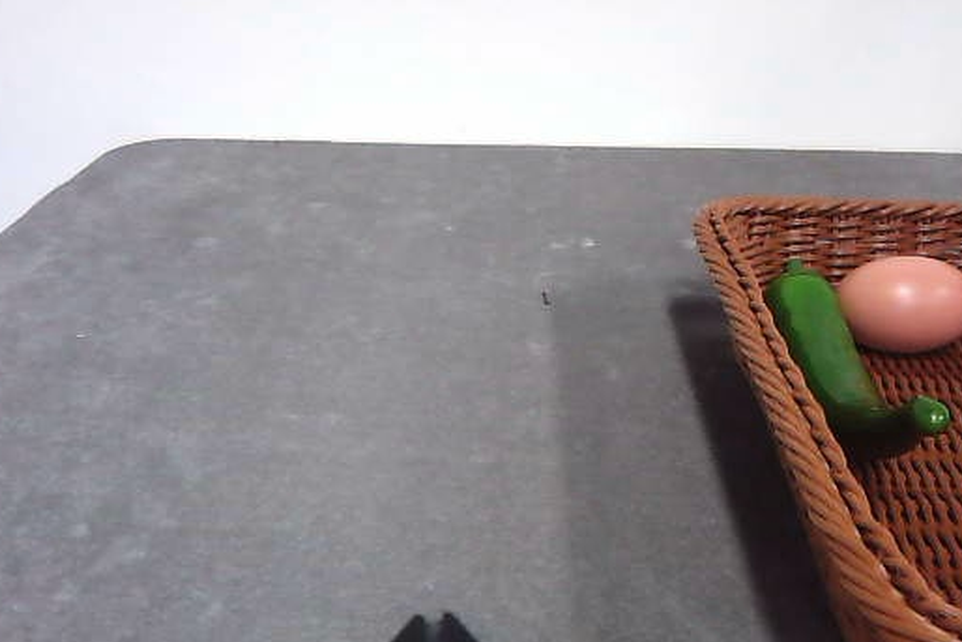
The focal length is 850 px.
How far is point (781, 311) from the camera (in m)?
0.369
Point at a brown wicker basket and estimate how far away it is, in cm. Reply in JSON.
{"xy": [871, 547], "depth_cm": 21.4}
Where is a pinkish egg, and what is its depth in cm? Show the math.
Pixel: (908, 302)
Opposite edges: (899, 257), (923, 351)
Apparent size = sqrt((923 - 899)**2 + (351 - 257)**2) = 97 px
Actual size ~ 4.3 cm
Depth = focal length * actual size / apparent size = 850 * 4.3 / 97 = 37.7 cm
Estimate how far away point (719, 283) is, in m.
0.344
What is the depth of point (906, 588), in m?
0.200
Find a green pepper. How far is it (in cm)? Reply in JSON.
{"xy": [824, 349], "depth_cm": 34.5}
